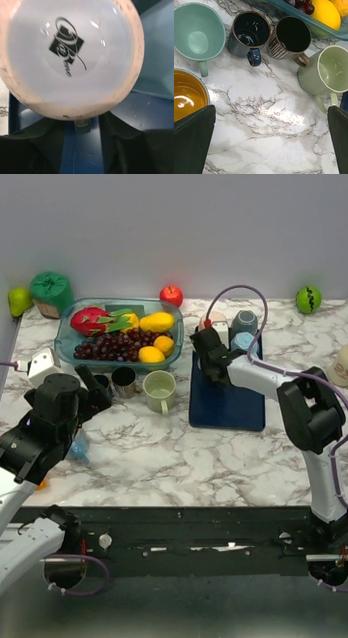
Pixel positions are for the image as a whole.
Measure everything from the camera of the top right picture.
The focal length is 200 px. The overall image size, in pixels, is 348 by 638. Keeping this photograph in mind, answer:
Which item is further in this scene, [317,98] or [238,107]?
[317,98]

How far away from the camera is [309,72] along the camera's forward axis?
1.205 ft

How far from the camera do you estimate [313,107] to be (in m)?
0.42

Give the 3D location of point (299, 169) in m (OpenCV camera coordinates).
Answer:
(0.077, 0.166, 0.396)

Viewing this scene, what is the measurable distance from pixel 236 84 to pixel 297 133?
15.8 centimetres

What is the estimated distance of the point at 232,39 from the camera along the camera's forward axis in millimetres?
335

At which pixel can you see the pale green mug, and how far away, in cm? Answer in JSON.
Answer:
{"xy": [329, 70], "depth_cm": 42.6}

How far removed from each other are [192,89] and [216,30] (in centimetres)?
10.7

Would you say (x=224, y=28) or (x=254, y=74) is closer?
(x=224, y=28)

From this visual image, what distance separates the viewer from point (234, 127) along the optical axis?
1.227 feet

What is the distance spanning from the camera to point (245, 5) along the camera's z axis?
415 mm

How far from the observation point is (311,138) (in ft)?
1.35

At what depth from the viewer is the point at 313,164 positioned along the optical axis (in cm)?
40.5

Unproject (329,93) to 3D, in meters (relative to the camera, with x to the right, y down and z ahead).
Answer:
(0.127, 0.011, 0.360)

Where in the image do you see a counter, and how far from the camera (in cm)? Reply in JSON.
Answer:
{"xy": [268, 165], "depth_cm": 38.0}

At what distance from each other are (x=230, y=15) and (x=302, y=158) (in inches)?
12.66

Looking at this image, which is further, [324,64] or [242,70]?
[324,64]

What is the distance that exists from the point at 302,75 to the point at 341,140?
29.0 centimetres

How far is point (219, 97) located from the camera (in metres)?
0.37
